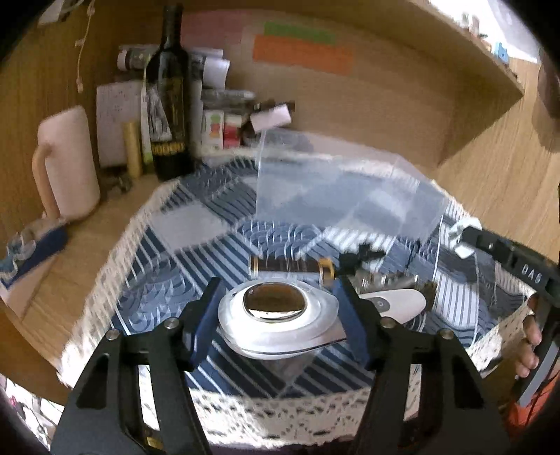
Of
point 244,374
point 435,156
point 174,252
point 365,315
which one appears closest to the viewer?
point 365,315

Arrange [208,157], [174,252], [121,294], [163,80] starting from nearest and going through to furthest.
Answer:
[121,294] → [174,252] → [163,80] → [208,157]

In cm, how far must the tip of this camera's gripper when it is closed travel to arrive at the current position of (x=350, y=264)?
10.2

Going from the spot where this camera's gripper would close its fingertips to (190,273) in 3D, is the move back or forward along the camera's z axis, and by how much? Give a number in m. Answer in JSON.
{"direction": "forward", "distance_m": 0.040}

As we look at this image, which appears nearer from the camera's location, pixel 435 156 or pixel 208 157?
pixel 208 157

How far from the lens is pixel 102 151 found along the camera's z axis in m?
0.263

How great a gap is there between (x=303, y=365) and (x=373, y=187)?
0.610ft

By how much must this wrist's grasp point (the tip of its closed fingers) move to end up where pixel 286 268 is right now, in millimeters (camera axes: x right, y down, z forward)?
(6, 3, 58)

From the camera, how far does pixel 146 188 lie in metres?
0.286

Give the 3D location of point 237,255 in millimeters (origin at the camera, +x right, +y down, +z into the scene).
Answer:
(-41, 28, 204)

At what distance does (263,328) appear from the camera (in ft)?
0.292

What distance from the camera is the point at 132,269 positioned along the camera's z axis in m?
0.162

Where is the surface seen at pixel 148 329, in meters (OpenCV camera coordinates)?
(-0.098, 0.077, 0.125)

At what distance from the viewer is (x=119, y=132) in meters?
0.266

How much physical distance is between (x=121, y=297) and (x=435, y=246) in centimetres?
39.4

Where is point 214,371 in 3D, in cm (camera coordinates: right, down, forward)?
(-4.3, 9.5, 11.2)

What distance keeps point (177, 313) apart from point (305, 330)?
0.334 ft

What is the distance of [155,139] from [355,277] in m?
0.317

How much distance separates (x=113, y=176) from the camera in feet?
0.958

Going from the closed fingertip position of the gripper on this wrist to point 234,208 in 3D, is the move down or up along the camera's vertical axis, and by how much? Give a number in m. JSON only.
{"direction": "up", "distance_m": 0.056}

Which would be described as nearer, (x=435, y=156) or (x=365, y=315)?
(x=365, y=315)

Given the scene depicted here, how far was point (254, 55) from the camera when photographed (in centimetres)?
33.5

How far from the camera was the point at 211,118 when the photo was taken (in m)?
0.315

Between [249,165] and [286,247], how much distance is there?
0.597 feet

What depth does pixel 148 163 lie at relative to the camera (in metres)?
0.316

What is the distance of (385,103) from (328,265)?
16.39 inches

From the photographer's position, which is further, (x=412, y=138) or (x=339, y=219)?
(x=412, y=138)
